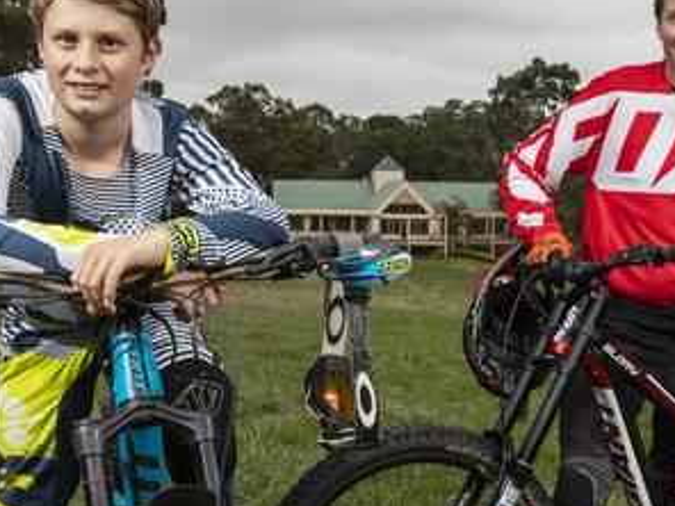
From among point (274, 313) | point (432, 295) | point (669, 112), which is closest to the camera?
point (669, 112)

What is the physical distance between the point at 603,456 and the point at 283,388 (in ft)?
22.8

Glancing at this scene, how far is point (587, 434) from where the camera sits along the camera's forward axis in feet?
12.7

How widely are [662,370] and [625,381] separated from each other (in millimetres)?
278

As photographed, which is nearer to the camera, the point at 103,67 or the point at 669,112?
the point at 103,67

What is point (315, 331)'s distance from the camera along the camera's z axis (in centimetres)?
1713

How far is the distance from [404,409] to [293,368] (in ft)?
8.34

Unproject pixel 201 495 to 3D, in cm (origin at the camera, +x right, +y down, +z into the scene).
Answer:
(-30, 54, 214)

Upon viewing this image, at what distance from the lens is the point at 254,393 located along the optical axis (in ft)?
33.4

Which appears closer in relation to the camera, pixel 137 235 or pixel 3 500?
pixel 137 235

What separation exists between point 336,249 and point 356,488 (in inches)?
39.8

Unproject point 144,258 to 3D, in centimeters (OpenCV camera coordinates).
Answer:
(-43, 1, 218)

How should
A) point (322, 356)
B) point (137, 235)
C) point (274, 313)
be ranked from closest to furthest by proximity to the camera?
point (137, 235) < point (322, 356) < point (274, 313)

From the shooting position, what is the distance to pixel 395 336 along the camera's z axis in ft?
57.2

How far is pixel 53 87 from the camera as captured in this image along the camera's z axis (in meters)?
2.57

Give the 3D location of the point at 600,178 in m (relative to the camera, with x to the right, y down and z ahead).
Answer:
(1.14, -0.32, 4.06)

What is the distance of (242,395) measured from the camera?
10055 millimetres

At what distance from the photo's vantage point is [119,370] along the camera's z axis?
93.1 inches

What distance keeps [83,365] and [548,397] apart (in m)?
1.67

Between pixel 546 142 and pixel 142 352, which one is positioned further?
pixel 546 142

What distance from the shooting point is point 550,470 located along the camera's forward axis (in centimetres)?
728

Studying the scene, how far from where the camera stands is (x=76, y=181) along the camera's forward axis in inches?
108

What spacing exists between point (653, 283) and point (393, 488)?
1.49 meters
